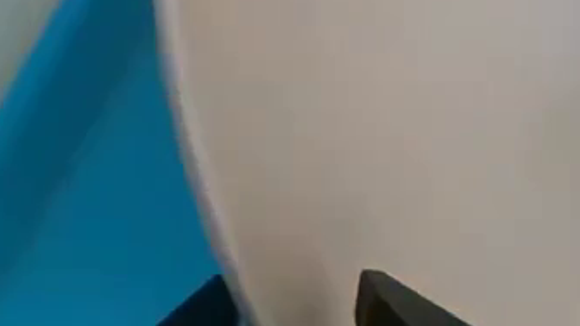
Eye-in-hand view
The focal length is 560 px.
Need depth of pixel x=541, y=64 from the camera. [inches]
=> 6.3 inches
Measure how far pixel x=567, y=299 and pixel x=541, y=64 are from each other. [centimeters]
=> 6.3 centimeters
